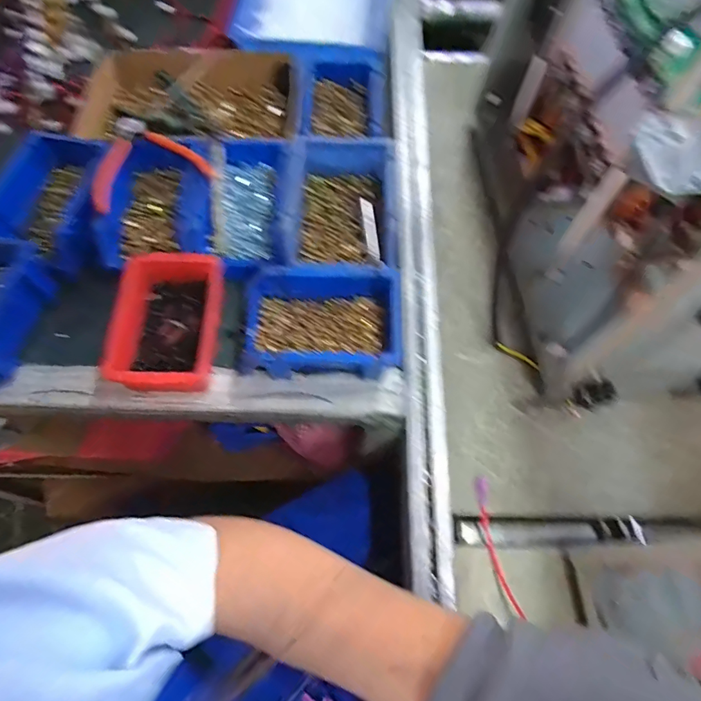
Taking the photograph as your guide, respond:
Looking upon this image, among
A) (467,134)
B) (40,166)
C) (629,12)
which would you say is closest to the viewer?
(629,12)

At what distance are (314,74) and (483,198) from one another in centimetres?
28.2

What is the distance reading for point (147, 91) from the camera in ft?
2.16

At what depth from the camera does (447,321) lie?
56.3cm

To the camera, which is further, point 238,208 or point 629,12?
point 238,208

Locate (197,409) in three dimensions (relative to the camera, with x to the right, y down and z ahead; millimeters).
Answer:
(-160, 62, 483)

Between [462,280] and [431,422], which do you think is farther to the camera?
[462,280]

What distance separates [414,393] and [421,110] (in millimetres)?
454

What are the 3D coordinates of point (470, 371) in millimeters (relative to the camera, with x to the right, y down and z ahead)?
(140, 24, 542)

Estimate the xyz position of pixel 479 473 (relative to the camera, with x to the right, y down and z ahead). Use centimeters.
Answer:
(13.6, 12.9, 49.0)

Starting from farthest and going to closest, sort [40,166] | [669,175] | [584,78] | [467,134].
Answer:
[467,134]
[40,166]
[584,78]
[669,175]

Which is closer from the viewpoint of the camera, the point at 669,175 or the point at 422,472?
the point at 669,175

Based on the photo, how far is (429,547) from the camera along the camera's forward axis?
0.47 meters

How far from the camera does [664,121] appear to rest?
1.169 feet

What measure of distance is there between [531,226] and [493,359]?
19.2 cm

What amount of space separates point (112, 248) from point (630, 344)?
542mm

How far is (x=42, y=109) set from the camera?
0.64 m

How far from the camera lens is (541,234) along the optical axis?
602 mm

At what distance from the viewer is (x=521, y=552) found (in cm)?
47.0

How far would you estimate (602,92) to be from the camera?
0.45 meters

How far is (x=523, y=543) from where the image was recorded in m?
0.48

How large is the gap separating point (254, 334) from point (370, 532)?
29.4 centimetres

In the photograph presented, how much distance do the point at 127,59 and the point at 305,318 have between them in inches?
17.43
